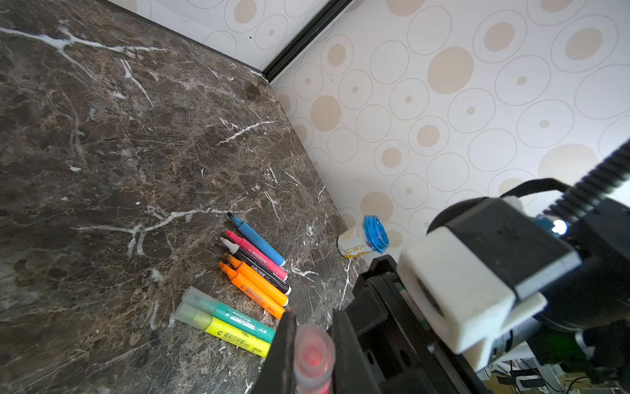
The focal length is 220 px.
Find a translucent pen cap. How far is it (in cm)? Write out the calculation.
Pixel: (189, 315)
Edges: (176, 309), (209, 324)
Size in pixels = √((209 − 176)² + (324 − 309)²) = 36 px
Real size ≈ 3.7 cm
Distance = focal length × real size / size in pixels = 220 × 3.7 / 36 = 22.6 cm
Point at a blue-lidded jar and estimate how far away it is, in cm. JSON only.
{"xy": [366, 238], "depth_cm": 53.5}
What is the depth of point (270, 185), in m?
0.46
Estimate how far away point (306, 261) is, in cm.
44.8
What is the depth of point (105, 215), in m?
0.21
